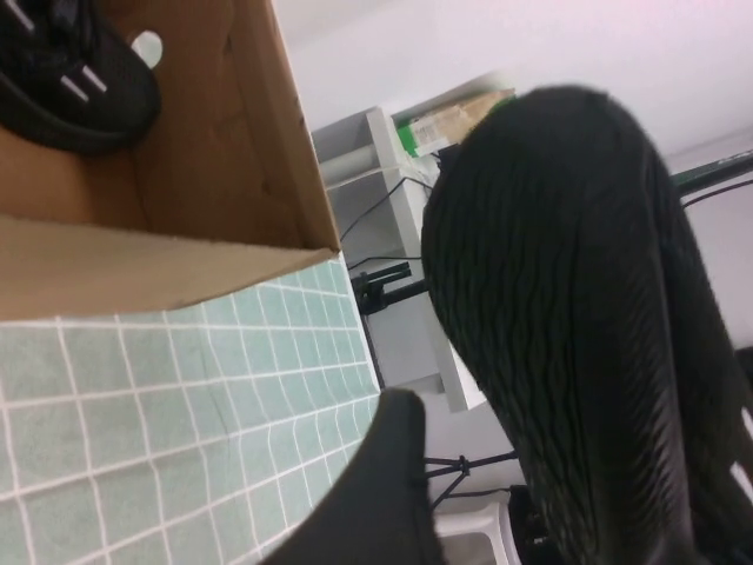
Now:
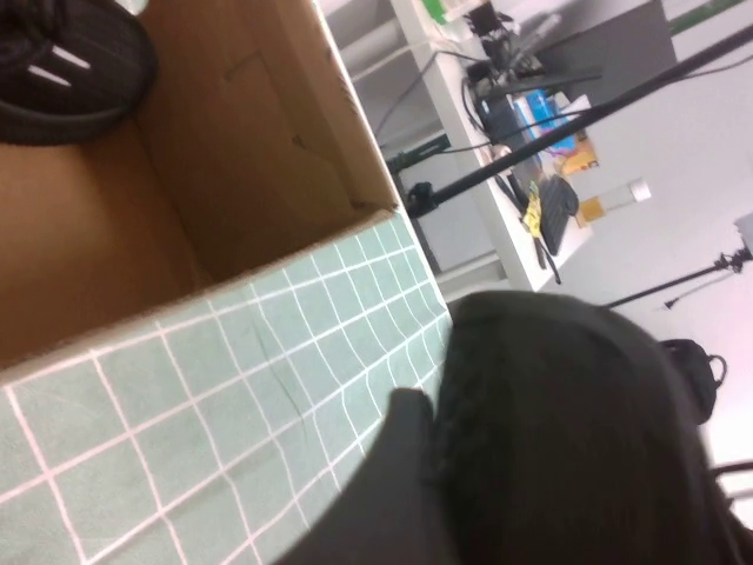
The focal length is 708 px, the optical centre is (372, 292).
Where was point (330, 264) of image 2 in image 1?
[276, 316]
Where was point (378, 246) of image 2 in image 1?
[323, 317]
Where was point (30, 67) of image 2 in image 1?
[62, 77]
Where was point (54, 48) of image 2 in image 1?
[84, 68]
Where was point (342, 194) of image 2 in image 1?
[297, 234]
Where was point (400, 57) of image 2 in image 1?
[372, 176]
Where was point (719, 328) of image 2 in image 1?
hidden
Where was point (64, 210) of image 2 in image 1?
[59, 204]
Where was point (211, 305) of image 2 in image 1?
[165, 316]
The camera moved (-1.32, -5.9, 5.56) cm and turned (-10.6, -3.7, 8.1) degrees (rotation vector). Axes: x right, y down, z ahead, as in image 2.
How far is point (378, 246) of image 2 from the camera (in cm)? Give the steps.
In image 1: (323, 317)
Lens distortion: small
With the camera's turn undone = (323, 317) rotated by (10.6, 3.7, -8.1) degrees = (363, 189)
Shift in y = 189 − 246 = -57 px
Pixels from centre = 189 − 292 = -103 px
Depth = (focal length × move down − pixels from centre × move ahead) / shift = (708 × (-5.9) − (-103) × 5.56) / (-57) = (-4177.2 − (-572.68)) / (-57) = -3604.52 / (-57) = 63.2 cm
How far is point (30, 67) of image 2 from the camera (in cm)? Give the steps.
In image 1: (62, 77)
Lens distortion: small
With the camera's turn undone = (62, 77) rotated by (10.6, 3.7, -8.1) degrees = (58, -21)
Shift in y = -21 − 67 = -88 px
Pixels from centre = -21 − 292 = -313 px
Depth = (focal length × move down − pixels from centre × move ahead) / shift = (708 × (-5.9) − (-313) × 5.56) / (-88) = (-4177.2 − (-1740.28)) / (-88) = -2436.92 / (-88) = 27.7 cm
